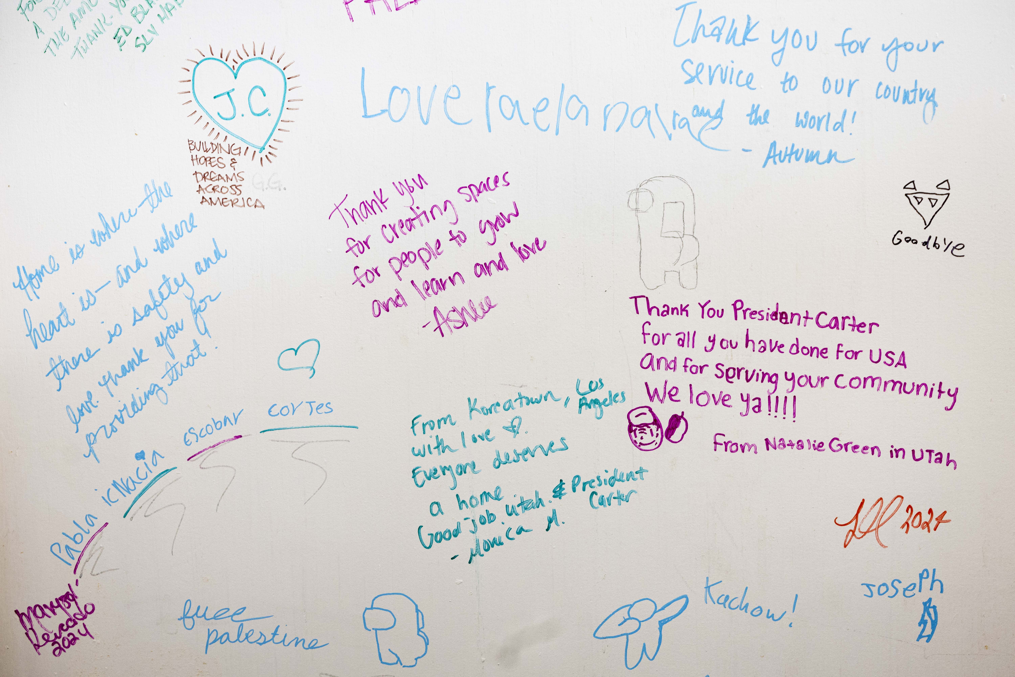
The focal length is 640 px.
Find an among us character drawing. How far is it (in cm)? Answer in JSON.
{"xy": [666, 230], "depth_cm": 89.6}
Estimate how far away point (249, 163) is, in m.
0.901
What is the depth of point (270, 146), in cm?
90.1
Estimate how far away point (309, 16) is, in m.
0.896
